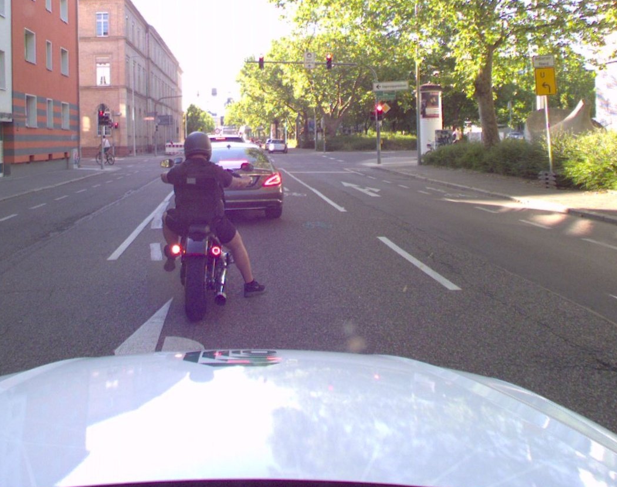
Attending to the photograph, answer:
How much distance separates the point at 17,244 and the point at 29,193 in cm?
907

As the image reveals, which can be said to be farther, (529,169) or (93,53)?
(93,53)

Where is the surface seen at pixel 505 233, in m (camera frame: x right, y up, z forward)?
(2.99, 0.23, 9.61)

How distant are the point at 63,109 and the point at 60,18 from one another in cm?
465

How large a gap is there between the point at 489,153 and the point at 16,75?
17.9 metres

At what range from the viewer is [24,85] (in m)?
21.2

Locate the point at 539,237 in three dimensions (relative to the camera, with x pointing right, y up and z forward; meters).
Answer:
(3.38, 0.18, 9.30)

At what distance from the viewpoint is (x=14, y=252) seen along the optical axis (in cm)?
779

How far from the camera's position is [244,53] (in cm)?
7180

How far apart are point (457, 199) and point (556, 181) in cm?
325

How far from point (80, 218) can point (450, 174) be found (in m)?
14.0

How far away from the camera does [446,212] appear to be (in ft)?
39.4

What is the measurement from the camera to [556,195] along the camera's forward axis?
14.2 m

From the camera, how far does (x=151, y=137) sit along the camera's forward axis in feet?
191

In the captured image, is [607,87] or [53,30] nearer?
[53,30]

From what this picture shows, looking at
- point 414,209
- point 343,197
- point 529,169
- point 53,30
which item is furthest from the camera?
point 53,30

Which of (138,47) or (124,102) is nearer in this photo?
(124,102)

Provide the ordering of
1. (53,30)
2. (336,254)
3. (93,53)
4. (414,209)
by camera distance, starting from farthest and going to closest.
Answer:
(93,53) → (53,30) → (414,209) → (336,254)

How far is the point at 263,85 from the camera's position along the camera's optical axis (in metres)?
72.7

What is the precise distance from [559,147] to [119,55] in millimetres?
38264

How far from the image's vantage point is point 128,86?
4747cm

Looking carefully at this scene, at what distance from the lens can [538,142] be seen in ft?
57.7

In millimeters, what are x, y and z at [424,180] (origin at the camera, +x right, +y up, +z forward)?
(3971, 2329, 21022)
